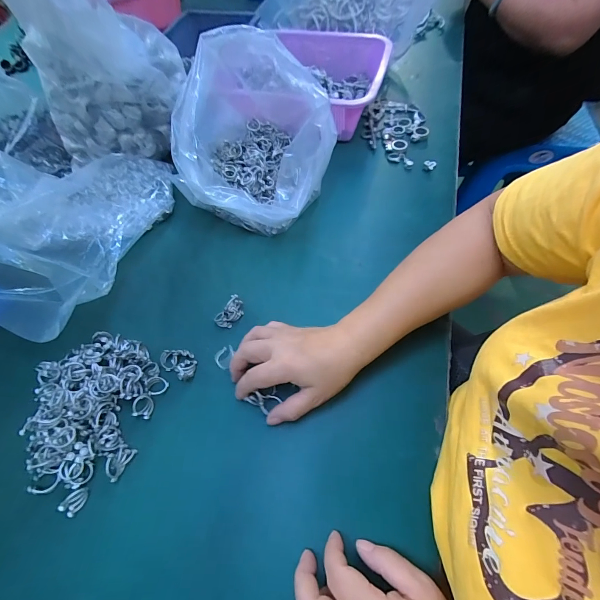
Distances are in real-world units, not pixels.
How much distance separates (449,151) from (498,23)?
0.379 m

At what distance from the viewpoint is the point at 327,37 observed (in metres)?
0.588

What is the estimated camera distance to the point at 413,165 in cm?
50.7

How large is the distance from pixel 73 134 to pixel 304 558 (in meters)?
0.609

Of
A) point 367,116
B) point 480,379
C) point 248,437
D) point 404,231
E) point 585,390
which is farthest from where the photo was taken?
point 367,116

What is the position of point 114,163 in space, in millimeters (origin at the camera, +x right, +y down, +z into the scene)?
(-286, -207, 486)

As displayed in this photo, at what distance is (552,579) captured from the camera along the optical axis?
0.450 ft

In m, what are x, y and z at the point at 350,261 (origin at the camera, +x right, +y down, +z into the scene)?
(0.067, -0.050, 0.425)

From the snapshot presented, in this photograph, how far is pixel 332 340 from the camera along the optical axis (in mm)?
307

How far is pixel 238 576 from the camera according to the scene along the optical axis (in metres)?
0.255

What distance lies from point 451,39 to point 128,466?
3.105 feet

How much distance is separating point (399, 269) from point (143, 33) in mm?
507

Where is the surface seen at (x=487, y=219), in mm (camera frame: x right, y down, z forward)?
(170, -72, 293)

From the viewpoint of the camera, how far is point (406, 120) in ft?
1.849

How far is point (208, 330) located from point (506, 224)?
1.066 feet

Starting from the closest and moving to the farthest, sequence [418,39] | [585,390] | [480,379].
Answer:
[585,390]
[480,379]
[418,39]

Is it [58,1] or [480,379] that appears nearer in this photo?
[480,379]

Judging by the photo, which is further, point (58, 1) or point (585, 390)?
point (58, 1)

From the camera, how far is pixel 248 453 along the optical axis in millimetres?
307

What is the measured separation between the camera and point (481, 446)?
207 mm

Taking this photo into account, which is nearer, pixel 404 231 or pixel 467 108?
pixel 404 231

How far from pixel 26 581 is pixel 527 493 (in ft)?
1.285

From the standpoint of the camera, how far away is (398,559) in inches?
9.33
